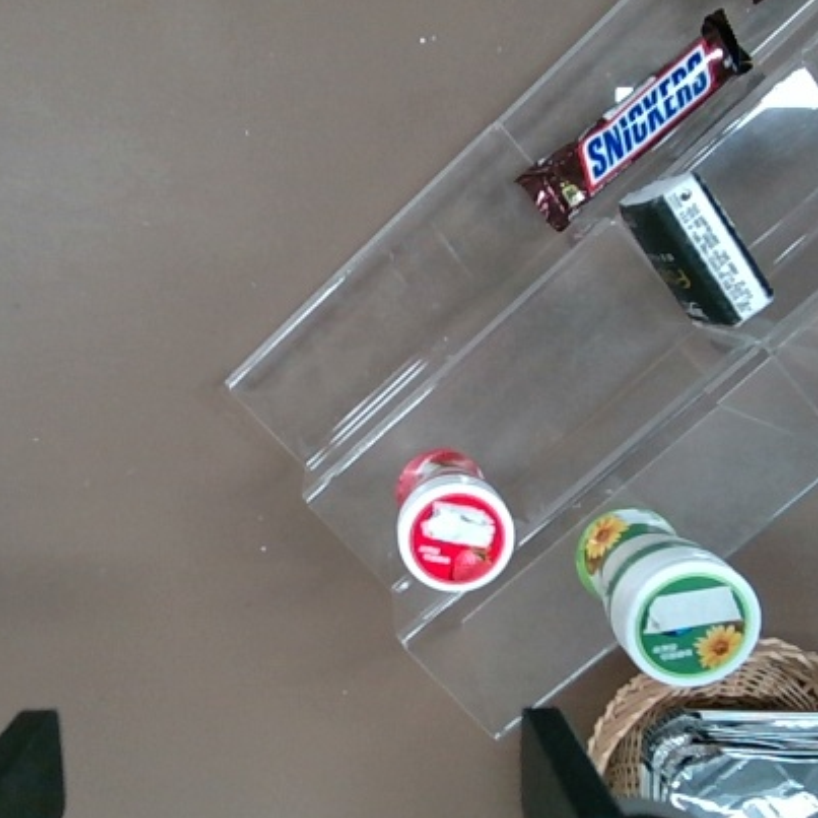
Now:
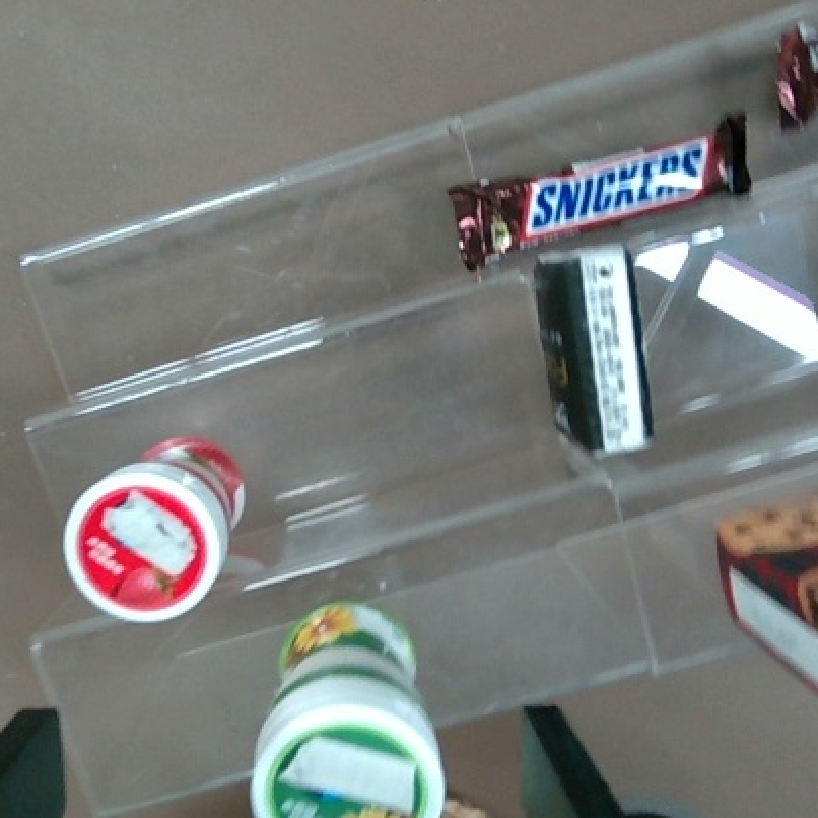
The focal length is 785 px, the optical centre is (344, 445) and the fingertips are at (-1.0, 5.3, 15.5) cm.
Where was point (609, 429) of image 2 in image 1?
[739, 303]
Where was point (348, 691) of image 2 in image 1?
[659, 560]
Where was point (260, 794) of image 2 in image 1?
[635, 650]
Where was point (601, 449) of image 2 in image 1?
[739, 321]
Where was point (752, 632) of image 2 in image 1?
out of view
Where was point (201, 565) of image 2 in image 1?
[501, 531]
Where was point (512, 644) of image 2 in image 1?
[738, 487]
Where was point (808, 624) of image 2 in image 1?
out of view
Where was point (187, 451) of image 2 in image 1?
[433, 462]
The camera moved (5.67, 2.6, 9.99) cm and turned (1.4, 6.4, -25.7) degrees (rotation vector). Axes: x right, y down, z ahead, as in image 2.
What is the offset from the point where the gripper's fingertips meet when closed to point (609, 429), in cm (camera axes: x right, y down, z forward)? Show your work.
Same point in image 1: (739, 303)
Lens distortion: small
Corrected for the turn = (739, 303) rotated by (-1.4, -6.4, 25.7) degrees = (653, 486)
Parallax in y = 486 - 429 = 57 px
Pixels from centre = 486 - 445 = 41 px
Depth = (focal length * move down - pixels from centre * move ahead) / parallax = (785 * 2.6 - 41 * 9.99) / 57 = (2041 - 409.59) / 57 = 1631.41 / 57 = 28.6 cm
Right of the camera = (x - centre x) * depth / focal length = (609 - 344) * 28.6 / 785 = 9.7 cm
Down from the camera = (y - centre y) * depth / focal length = (429 - 445) * 28.6 / 785 = -0.6 cm
Offset = (right, down, depth) - fingertips = (9.7, -0.6, 28.6) - (-1.0, 5.3, 15.5) = (10.7, -5.9, 13.1) cm
Would closing now pinch that exact spot? no
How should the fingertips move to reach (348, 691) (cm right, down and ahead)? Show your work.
Same point in image 1: (659, 560)
Lens distortion: small
Corrected for the turn = (659, 560) rotated by (-1.4, -6.4, 25.7) degrees = (484, 678)
Parallax in x = 484 - 348 = 136 px
Pixels from centre = 484 - 344 = 140 px
Depth = (focal length * move right - pixels from centre * move ahead) / parallax = (785 * 5.67 - 140 * 9.99) / 136 = (4450.95 - 1398.6) / 136 = 3052.35 / 136 = 22.4 cm
Right of the camera = (x - centre x) * depth / focal length = (348 - 344) * 22.4 / 785 = 0.1 cm
Down from the camera = (y - centre y) * depth / focal length = (691 - 445) * 22.4 / 785 = 7.0 cm
Offset = (right, down, depth) - fingertips = (0.1, 7.0, 22.4) - (-1.0, 5.3, 15.5) = (1.1, 1.7, 6.9) cm
Would closing now pinch that exact spot? no
